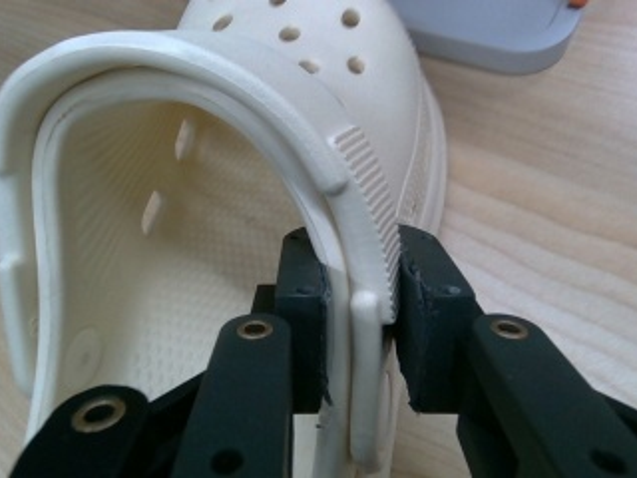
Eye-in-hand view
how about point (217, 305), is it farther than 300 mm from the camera nope
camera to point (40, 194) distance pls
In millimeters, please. about 98 mm
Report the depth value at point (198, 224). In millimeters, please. about 179 mm
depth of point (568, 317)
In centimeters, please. about 14.5 cm
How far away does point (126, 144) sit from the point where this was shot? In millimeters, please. about 126 mm
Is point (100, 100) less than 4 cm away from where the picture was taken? nope
